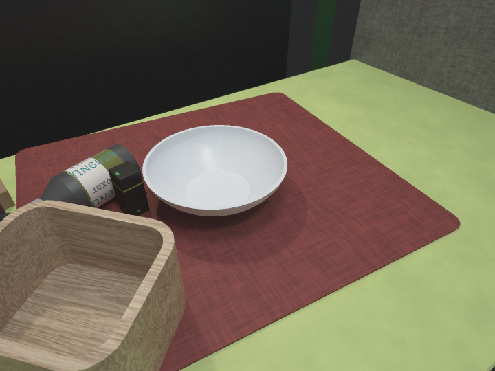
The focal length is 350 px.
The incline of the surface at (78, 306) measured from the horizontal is 0°.
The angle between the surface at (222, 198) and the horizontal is 0°.
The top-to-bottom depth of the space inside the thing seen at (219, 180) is 1.7 inches.
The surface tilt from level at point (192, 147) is 49°.
